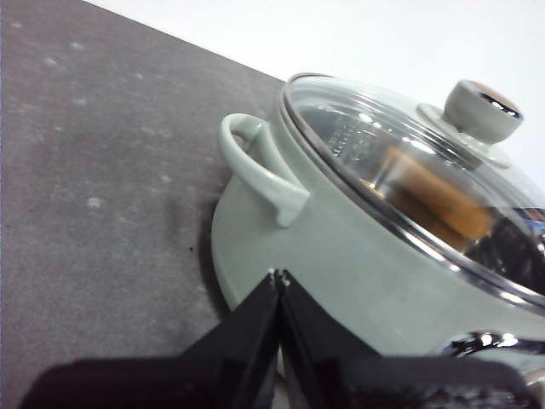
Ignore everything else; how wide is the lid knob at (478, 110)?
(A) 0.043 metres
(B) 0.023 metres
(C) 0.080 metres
(A) 0.043 metres
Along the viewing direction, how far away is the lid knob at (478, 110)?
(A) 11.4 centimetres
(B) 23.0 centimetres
(B) 23.0 centimetres
